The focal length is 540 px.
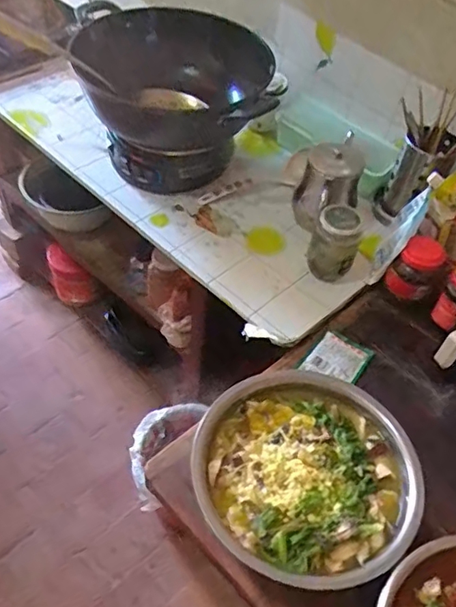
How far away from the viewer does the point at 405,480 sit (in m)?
0.667

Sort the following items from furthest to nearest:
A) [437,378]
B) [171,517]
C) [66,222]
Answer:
[66,222]
[171,517]
[437,378]

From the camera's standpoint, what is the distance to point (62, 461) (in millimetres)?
1433

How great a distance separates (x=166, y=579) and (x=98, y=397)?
55.2 cm

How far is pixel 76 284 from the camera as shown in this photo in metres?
1.695

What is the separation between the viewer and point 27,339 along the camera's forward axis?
66.11 inches

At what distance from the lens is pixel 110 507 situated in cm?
134.9

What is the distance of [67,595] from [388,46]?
54.77 inches

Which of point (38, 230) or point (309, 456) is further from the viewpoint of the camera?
point (38, 230)

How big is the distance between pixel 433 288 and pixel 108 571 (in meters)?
1.004

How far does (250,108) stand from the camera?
0.952m

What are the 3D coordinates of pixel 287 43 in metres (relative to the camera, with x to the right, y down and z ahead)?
(0.130, -0.566, 1.226)

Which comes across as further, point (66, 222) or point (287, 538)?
point (66, 222)

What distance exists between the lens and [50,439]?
1476mm

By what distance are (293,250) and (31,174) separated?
842 millimetres

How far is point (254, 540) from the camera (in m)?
0.598

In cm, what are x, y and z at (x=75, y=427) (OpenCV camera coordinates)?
(-43.6, 35.6, 150.5)

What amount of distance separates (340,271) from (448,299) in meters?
0.184

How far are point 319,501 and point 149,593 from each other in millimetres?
833

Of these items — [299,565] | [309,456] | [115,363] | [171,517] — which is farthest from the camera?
[115,363]

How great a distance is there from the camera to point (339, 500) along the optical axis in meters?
0.637

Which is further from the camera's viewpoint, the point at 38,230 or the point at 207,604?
the point at 38,230

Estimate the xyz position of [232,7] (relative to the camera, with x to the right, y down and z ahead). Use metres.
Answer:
(0.009, -0.667, 1.271)
